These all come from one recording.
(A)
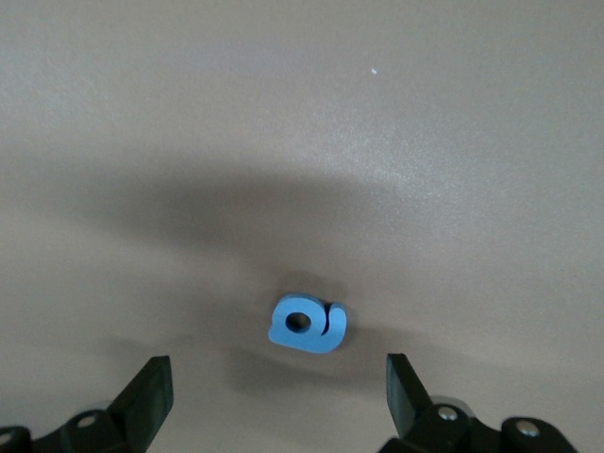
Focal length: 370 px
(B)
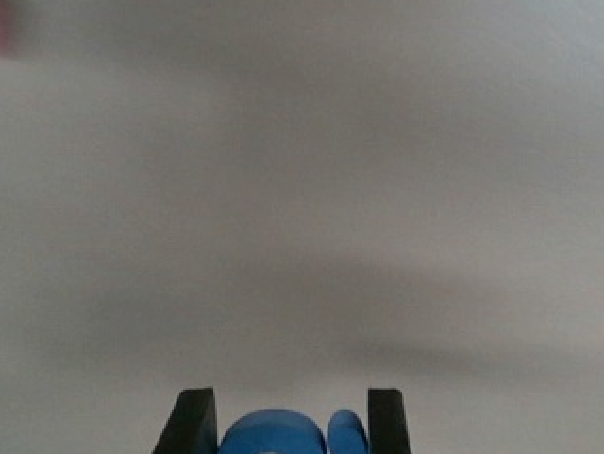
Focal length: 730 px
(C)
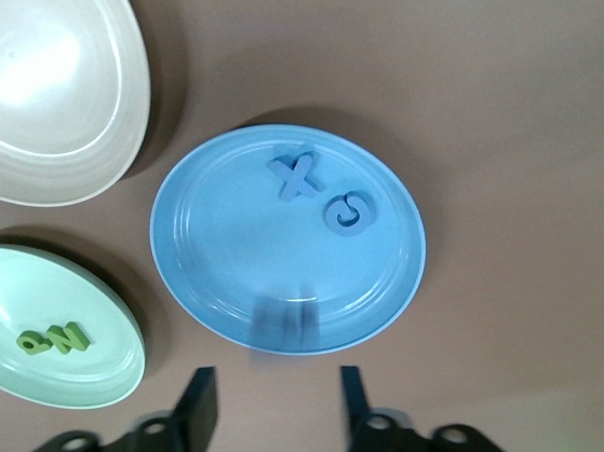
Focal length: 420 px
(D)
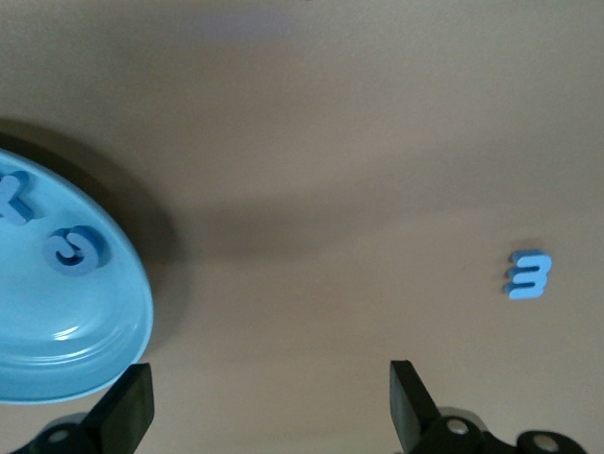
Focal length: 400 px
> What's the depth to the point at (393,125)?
0.221 m
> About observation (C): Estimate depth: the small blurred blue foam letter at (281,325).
0.355 m
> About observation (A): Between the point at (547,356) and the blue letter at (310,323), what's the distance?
0.110 m
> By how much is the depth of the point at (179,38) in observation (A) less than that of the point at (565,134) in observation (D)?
0.077 m
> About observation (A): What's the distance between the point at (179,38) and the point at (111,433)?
0.146 m
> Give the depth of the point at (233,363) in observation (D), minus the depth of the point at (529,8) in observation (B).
0.153 m
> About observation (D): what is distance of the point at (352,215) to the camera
0.250 m
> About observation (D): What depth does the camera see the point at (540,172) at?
0.241 m
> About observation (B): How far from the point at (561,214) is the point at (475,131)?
0.030 m
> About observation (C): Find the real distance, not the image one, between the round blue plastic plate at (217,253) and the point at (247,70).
0.141 m
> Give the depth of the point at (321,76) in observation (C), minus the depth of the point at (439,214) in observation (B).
0.082 m
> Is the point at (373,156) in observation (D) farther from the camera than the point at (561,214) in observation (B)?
yes
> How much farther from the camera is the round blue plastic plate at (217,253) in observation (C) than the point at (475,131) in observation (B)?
0.159 m
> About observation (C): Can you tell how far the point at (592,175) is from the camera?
0.275 m
